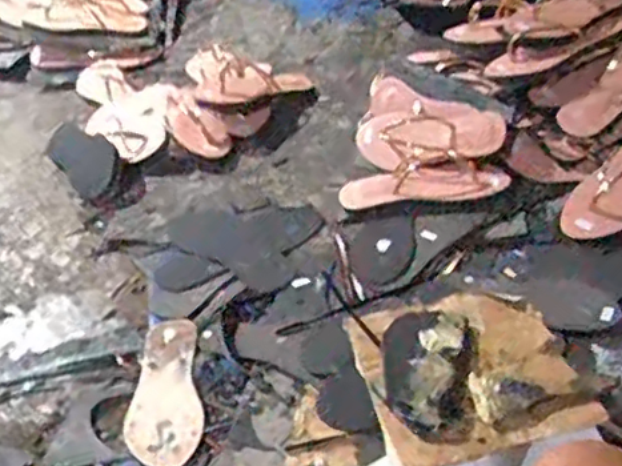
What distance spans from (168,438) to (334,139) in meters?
0.66

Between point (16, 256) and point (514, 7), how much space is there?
881 mm

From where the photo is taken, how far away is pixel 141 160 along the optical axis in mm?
1351

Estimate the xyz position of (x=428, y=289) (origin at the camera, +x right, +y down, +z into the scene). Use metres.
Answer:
(0.156, 0.076, 1.011)

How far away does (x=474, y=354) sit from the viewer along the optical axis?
30.77 inches

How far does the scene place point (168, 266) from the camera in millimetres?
1151

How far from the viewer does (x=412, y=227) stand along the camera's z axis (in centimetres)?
113.0

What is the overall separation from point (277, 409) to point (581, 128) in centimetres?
65.5

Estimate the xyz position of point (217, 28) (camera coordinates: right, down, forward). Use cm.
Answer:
(-19.2, -42.6, 171.6)

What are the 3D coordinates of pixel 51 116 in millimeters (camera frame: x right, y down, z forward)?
(-484, -213, 1531)

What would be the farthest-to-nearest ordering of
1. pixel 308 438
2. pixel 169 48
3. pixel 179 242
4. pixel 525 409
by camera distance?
pixel 169 48 > pixel 179 242 > pixel 308 438 > pixel 525 409

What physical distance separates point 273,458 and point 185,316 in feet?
0.93

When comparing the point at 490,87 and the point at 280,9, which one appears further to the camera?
the point at 280,9

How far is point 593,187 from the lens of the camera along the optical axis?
1038mm

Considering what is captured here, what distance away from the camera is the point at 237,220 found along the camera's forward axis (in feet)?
4.03

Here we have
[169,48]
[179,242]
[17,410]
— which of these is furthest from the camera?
[169,48]

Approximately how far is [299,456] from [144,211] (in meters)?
0.57

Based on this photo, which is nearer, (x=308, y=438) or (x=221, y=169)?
(x=308, y=438)

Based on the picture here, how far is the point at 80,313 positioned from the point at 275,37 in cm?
80.3

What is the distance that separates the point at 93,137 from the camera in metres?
1.42

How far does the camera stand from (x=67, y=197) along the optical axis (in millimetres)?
1322

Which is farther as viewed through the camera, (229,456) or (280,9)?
(280,9)

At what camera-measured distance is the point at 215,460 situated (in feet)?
2.84
